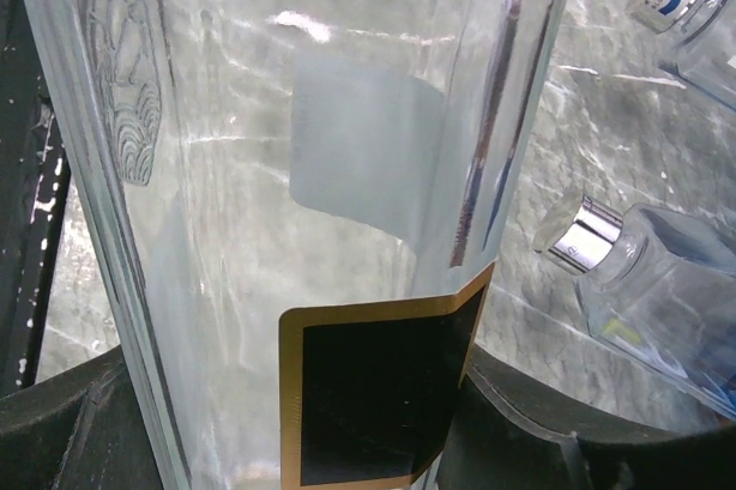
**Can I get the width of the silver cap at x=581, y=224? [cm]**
Close to 3.2 centimeters.

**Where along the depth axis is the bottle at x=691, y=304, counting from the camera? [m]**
Its depth is about 0.212 meters.

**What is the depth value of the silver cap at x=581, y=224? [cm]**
22.3 centimeters from the camera.

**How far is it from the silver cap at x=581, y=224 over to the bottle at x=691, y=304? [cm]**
About 5.4 centimeters, straight-line.

